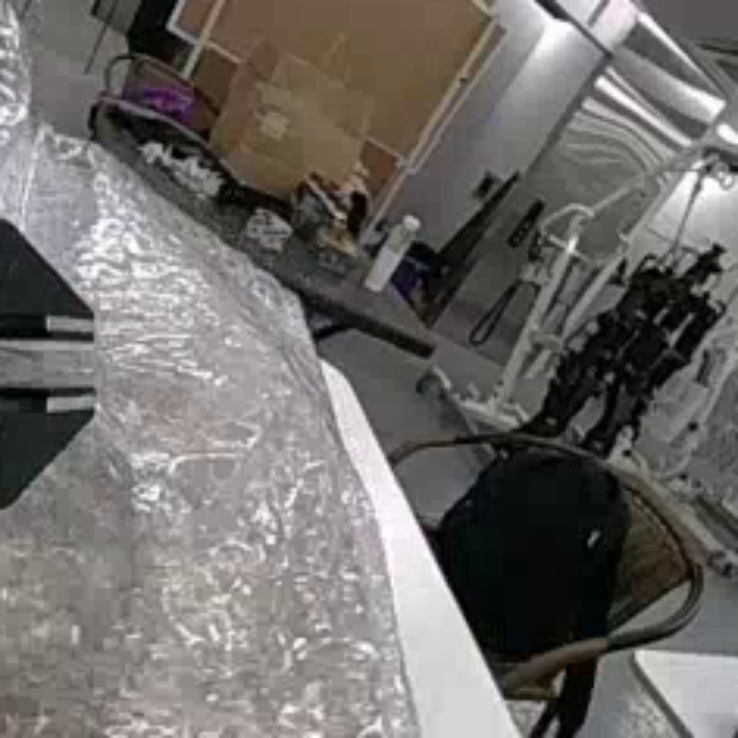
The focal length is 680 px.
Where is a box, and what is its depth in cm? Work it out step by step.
Pixel: (295, 120)
Endpoints: (227, 100), (359, 159)
Span in the image = sqrt((359 - 227)**2 + (159 - 100)**2) = 145 px
Real span ~ 37.7 cm
Depth = focal length * real span / span in the image = 680 * 37.7 / 145 = 176.8 cm
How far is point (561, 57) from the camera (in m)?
4.870
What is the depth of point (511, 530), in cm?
127.2
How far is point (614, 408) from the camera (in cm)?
307.3
